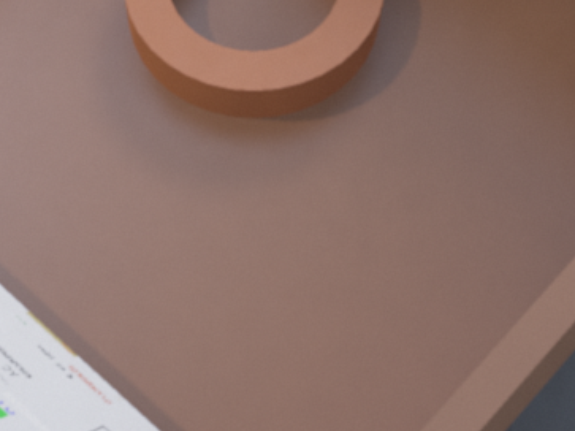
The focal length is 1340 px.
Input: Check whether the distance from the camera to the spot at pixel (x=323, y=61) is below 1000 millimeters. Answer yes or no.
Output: yes
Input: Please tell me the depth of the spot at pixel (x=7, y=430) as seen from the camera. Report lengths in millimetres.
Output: 437
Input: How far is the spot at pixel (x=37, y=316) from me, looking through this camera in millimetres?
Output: 545
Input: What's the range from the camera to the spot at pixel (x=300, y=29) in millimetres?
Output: 605
